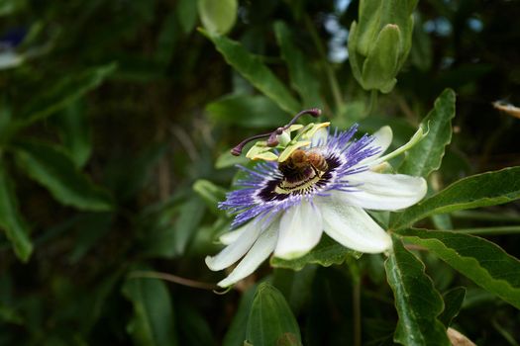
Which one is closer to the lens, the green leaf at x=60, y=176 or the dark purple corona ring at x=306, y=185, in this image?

the dark purple corona ring

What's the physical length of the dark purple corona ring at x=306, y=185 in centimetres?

4.8cm

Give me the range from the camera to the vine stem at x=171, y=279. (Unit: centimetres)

34.2cm

